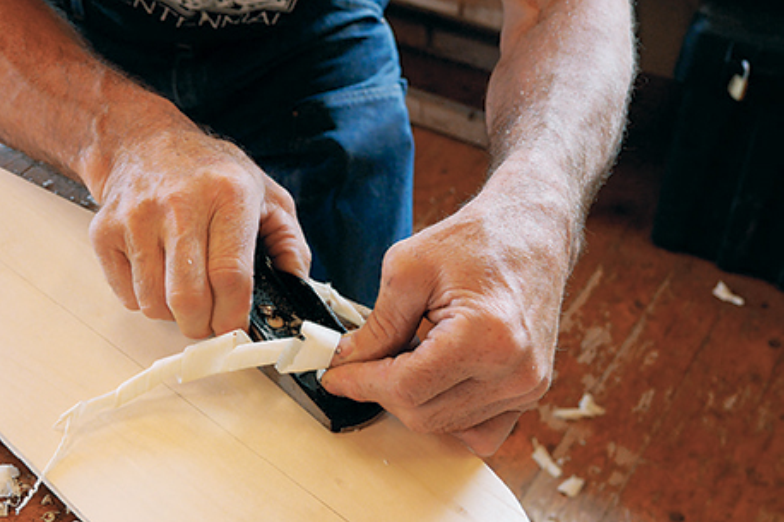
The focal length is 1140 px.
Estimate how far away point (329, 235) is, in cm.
100.2
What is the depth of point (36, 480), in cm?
73.1
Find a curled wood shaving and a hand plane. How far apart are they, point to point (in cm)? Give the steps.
Curled wood shaving: pixel (192, 370), depth ≈ 73.8 cm
Hand plane: pixel (286, 322), depth ≈ 74.8 cm
Offset in the image plane ≈ 6.9 cm
Depth offset = 74.8 - 73.8 = 1.0 cm
Distance = √(offset in the image plane² + depth offset²) = √(6.9² + 1.0²) = 7.0 cm
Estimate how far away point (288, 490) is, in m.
0.703
